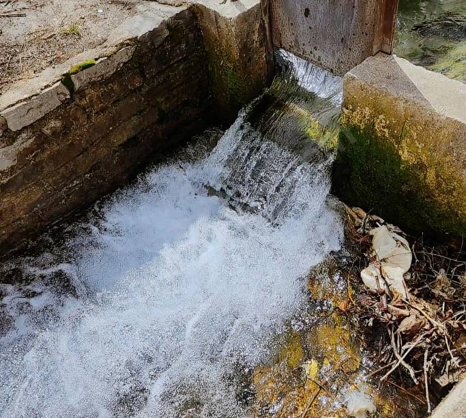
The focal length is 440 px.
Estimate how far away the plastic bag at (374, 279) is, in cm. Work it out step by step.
Opposite edges: (370, 263), (381, 291)
Actual span ≈ 23.0 cm
Apparent span = √((381 − 370)² + (291 − 263)²) = 30 px
Distance = focal length × actual span / apparent span = 440 × 23.0 / 30 = 337.3 cm
